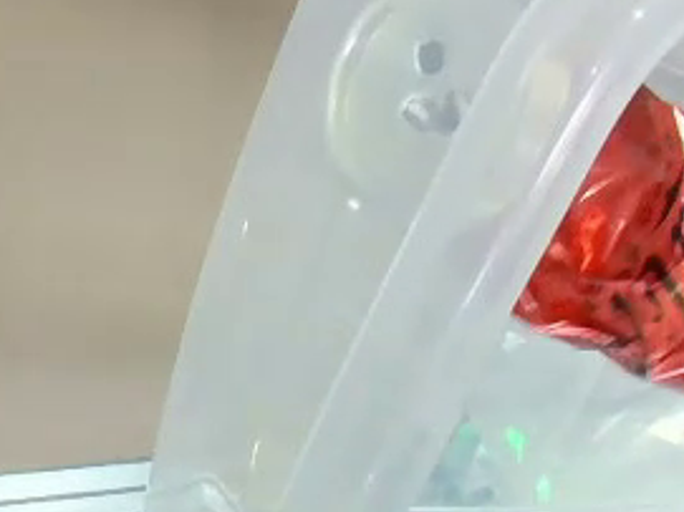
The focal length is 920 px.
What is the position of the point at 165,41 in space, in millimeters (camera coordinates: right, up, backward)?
(-59, 76, -312)

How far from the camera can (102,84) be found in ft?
1.012

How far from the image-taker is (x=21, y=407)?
0.366 metres

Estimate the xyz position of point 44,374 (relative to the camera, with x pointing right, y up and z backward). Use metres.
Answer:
(-0.123, -0.048, -0.364)

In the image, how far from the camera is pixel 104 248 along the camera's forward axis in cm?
34.5

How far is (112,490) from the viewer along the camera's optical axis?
62.7cm

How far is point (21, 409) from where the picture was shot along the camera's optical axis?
367 mm

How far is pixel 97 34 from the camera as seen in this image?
0.298m

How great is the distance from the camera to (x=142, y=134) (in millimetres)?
327

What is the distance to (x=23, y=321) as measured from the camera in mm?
345

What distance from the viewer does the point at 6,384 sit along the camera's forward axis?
0.356 metres

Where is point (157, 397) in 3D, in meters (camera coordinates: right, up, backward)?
(-0.082, -0.063, -0.401)
